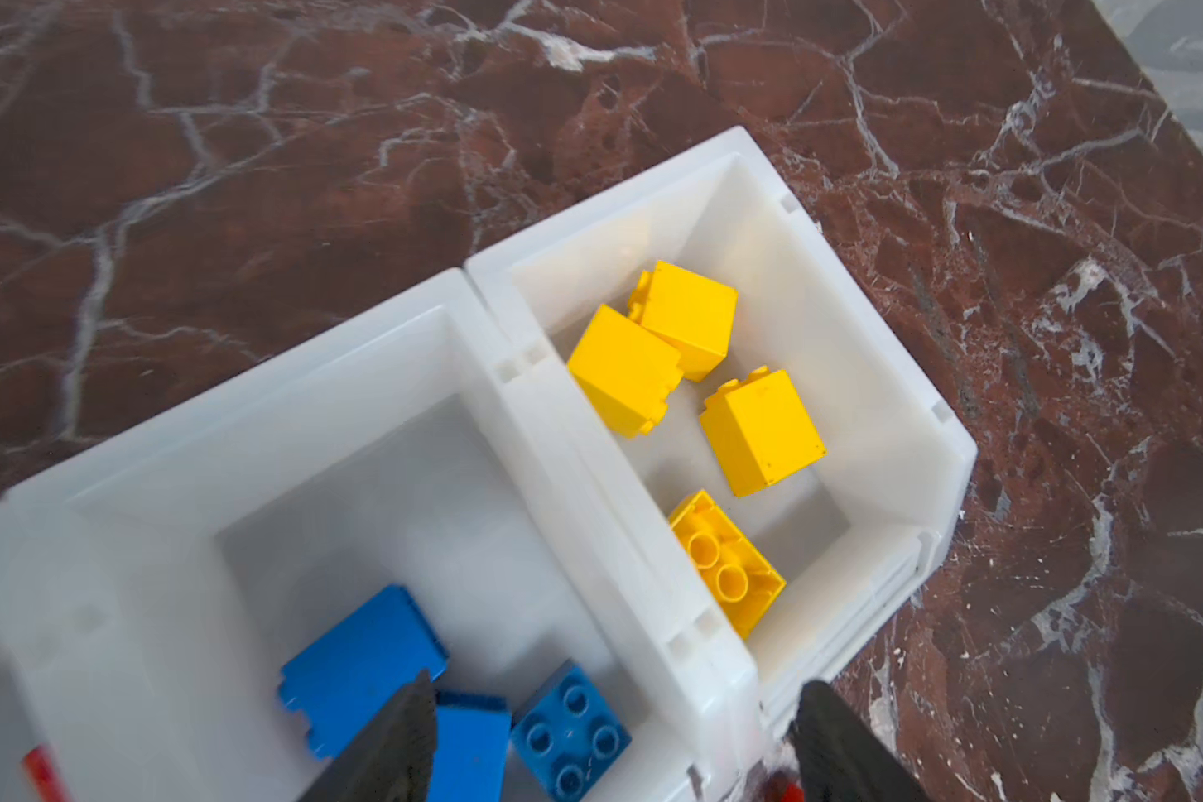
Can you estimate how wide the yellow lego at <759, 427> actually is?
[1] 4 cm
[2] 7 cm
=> [1]
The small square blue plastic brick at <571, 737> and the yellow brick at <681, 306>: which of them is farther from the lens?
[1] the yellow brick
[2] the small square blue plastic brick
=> [1]
